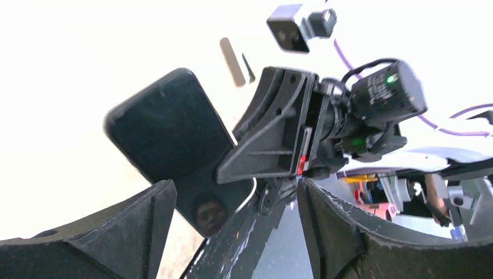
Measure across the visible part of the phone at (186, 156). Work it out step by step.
Actual size ~ 7.3 cm
Endpoints: (149, 181), (227, 130)
Size in pixels = sqrt((227 - 149)**2 + (181 - 130)**2) = 93 px
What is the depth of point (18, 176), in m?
0.225
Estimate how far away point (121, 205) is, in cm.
10.2
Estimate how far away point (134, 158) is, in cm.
16.5
